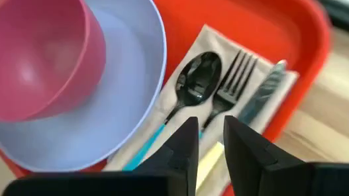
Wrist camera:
Input: What's the horizontal offset of the fork at pixel (234,77) from the tool tip in this view, in m? Return JSON. Count left as positive.
Output: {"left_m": -0.04}
Input: Project the fingertip-to-fork at pixel (234,77) vector onto the approach axis: how long is it, in m? Return JSON.
Output: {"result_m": 0.12}
Input: Guess how far the knife at pixel (264,91) is from the lens. Measure in m. Return JSON.
Output: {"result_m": 0.21}
Input: Lateral shift needed to align the end effector with the knife at pixel (264,91), in m? Return JSON. Count left as positive.
Output: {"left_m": -0.06}
Input: How far would the fingers have to move in a straight line to touch the spoon at pixel (199,81), in m? Return JSON.
Output: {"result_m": 0.12}
